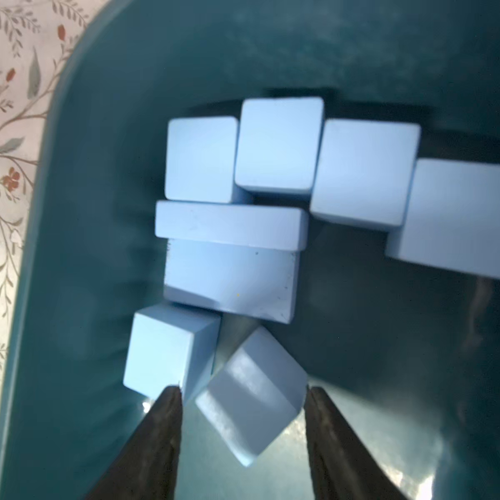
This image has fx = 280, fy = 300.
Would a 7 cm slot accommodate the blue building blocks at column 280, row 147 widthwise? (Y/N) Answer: Y.
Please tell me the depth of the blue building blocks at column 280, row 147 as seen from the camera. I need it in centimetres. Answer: 10.0 cm.
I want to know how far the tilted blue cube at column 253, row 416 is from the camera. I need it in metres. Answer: 0.100 m.
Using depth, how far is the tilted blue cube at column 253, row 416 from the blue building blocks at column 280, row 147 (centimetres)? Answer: 9.0 cm.
